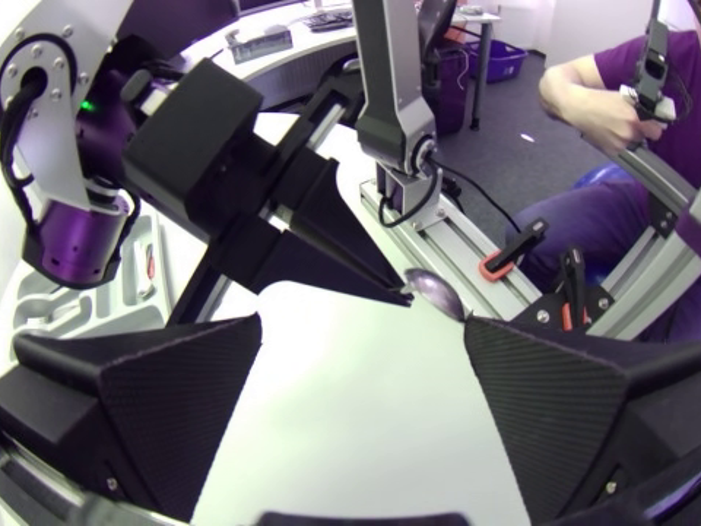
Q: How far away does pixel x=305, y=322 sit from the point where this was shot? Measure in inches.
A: roughly 15.1 in
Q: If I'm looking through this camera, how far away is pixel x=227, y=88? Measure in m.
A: roughly 0.087 m
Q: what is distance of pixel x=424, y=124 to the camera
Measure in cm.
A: roughly 31.5 cm
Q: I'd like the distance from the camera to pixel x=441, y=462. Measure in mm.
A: roughly 274 mm
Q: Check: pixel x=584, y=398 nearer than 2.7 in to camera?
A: yes
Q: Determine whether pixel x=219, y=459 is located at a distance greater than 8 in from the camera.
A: yes
